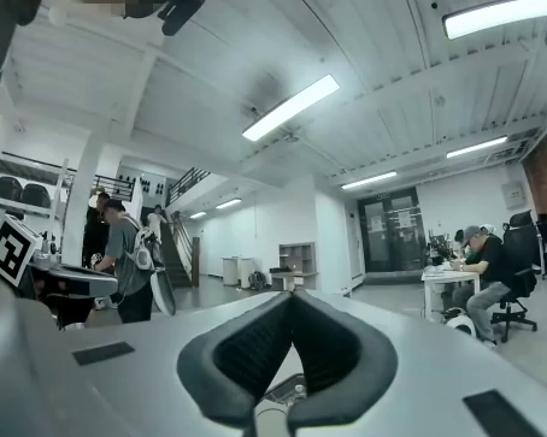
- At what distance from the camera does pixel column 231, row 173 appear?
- Close to 11.4 ft.
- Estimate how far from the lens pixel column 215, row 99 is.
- Approximately 6.3 ft.
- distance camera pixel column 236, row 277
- About 15.6 ft.
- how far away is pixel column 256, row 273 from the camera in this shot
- It's about 14.1 ft away.
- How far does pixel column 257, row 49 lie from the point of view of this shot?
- Estimated at 4.2 ft.
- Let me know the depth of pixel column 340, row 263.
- Pixel column 340, row 263 sits about 12.9 ft away.
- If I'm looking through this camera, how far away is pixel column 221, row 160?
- 10.9 ft or so.
